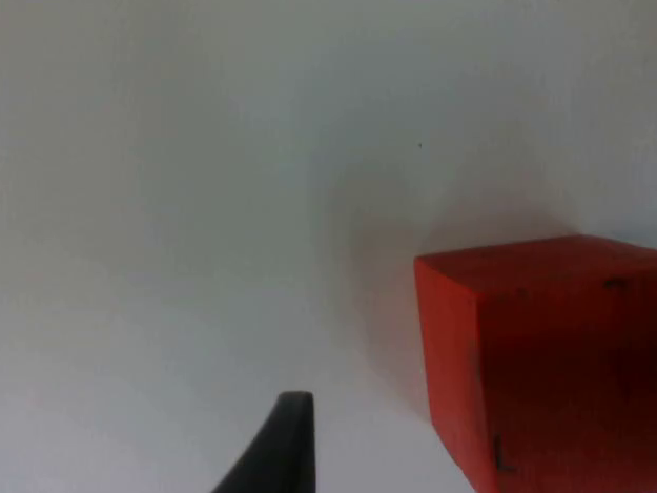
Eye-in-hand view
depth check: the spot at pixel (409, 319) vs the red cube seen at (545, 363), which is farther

the spot at pixel (409, 319)

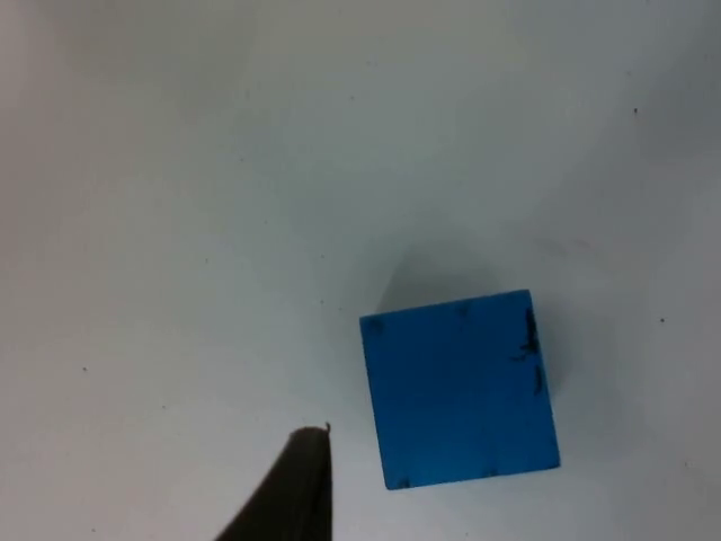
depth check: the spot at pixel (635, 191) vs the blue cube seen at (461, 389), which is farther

the spot at pixel (635, 191)

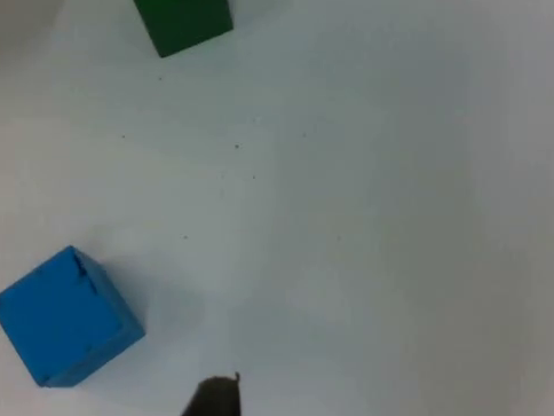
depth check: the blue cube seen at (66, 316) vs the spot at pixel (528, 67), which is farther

the spot at pixel (528, 67)

